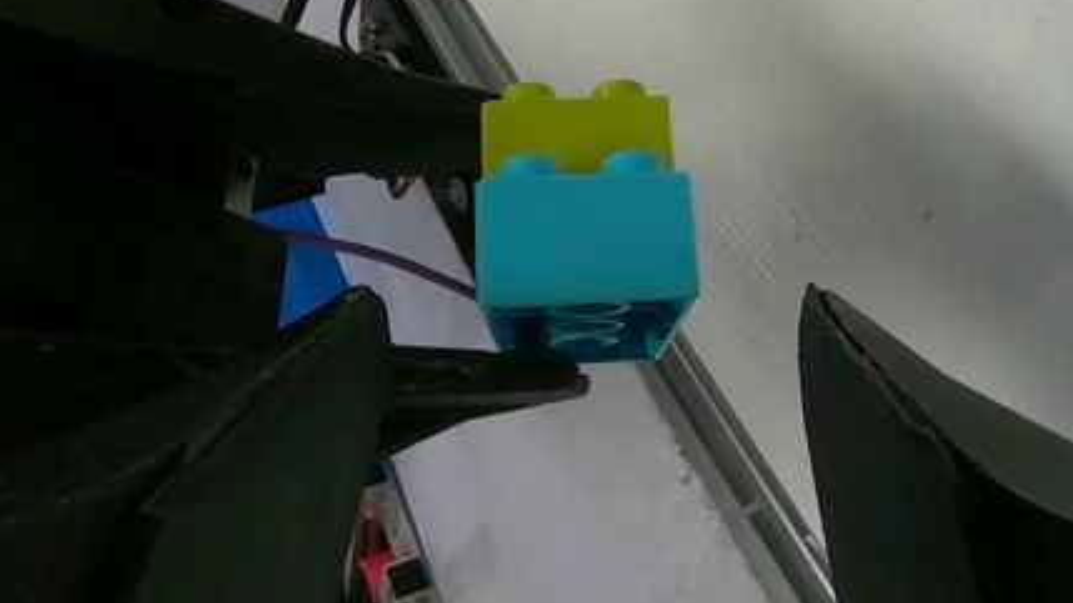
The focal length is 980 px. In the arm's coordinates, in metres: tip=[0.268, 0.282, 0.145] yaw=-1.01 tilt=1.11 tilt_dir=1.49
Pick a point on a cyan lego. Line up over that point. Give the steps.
Cyan lego: pixel (589, 256)
Spot straight below the gripper: (658, 290)
Gap right in the picture ≈ 0.004 m
Gap up in the picture ≈ 0.010 m
Picture right, in the arm's axes = (cos(yaw), sin(yaw)) = (cos(-1.01), sin(-1.01)) = (0.532, -0.847)
Picture up, in the arm's axes = (-sin(yaw), cos(yaw)) = (0.847, 0.532)
Move = gap right × picture right + gap up × picture up = 0.004 × (0.532, -0.847) + 0.010 × (0.847, 0.532) = (0.011, 0.002) m
New position = tip + move = (0.268, 0.282) + (0.011, 0.002) = (0.279, 0.284) m
Distance to move = √(0.011² + 0.002²) = 0.011 m
Lined up before the move (within 0.02 m)? 0.011 < 0.02, so yes
